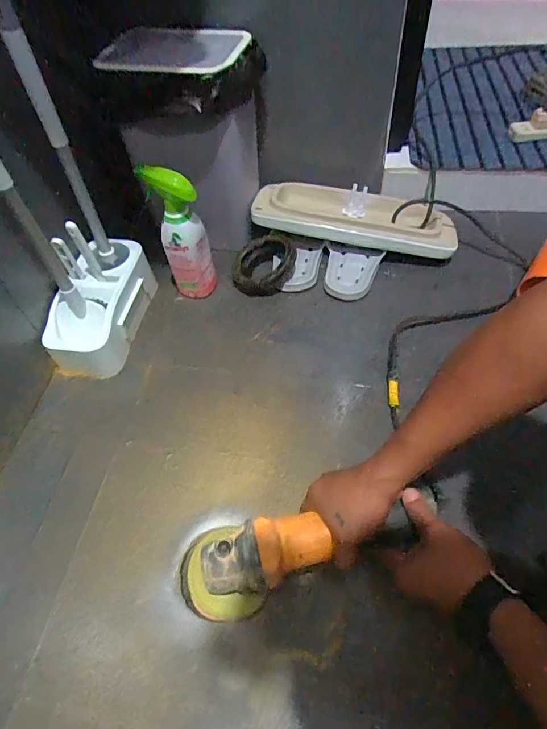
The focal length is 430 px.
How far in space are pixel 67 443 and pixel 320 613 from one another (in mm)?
412

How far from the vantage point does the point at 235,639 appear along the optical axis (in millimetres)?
471

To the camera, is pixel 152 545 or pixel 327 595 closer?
pixel 327 595

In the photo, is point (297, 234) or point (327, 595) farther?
point (297, 234)

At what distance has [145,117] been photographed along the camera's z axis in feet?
2.112

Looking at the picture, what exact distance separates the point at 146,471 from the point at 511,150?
857mm

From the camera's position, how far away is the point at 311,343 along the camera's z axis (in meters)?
0.710

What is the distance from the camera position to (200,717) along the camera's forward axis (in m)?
0.439

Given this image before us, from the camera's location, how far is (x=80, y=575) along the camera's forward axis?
51.9 centimetres

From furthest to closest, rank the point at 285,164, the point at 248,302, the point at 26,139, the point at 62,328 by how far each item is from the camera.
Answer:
the point at 285,164, the point at 248,302, the point at 62,328, the point at 26,139

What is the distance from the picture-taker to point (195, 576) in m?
0.500

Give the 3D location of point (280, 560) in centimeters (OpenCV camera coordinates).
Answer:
(0.7, 20.1, 44.0)

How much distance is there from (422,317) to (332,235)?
217mm

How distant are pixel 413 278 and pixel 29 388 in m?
0.658

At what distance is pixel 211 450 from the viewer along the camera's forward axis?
61.2 centimetres

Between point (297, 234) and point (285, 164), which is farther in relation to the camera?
point (285, 164)

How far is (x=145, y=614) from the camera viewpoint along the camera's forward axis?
0.494 metres

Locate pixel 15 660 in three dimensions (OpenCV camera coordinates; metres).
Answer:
(-0.285, 0.326, 0.473)

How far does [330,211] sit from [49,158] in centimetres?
49.5

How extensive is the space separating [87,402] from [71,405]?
24mm

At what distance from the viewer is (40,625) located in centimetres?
49.1

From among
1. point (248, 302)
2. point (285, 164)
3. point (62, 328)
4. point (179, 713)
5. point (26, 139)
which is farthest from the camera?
point (285, 164)

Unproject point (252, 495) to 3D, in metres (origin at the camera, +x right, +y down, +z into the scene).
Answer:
(-0.028, 0.174, 0.573)
